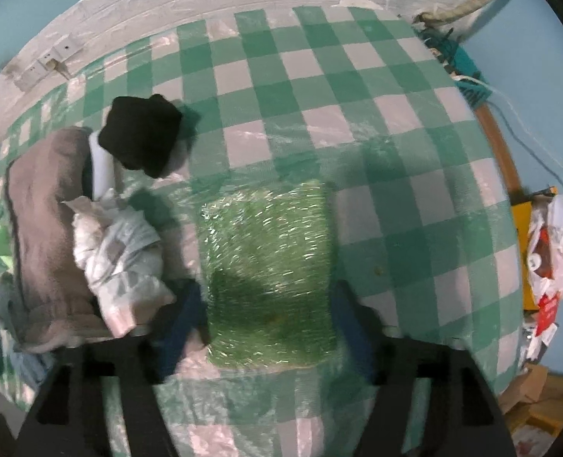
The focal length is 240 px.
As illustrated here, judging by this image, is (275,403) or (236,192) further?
(236,192)

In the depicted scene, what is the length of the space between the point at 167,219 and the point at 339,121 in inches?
5.57

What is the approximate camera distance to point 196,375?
124 millimetres

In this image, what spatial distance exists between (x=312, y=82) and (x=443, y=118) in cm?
11.2

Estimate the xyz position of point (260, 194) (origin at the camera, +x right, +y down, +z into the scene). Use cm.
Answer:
(-1.4, -2.2, 15.3)

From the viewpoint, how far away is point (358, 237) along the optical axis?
0.143 metres

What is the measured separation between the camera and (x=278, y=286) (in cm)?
14.0

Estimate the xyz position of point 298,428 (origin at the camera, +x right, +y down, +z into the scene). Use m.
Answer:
(0.013, 0.126, 0.111)

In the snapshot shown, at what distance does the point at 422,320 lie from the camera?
0.129 m

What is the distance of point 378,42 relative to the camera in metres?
0.162

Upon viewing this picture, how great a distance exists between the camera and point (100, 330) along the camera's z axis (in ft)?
0.349

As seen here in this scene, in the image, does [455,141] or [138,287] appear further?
[455,141]

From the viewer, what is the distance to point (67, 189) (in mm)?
121

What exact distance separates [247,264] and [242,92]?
0.134 meters

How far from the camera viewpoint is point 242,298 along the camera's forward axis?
0.138 metres

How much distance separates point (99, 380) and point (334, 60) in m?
0.253

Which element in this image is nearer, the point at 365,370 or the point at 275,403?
the point at 365,370

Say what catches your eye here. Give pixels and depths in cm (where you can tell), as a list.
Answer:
- grey cloth [44,240]
- green bubble-wrap sheet [268,267]: 14.3 cm
